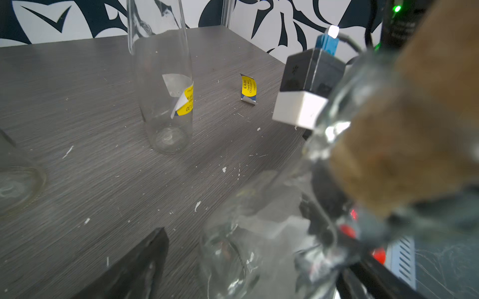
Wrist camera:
Along where the gripper points, the separation between its tips and the yellow label seen at (187, 108) is 7.0 inches.
The horizontal and vertical correction to target the yellow label seen at (187, 108) is 3.3 inches to the left and 0.8 inches up.
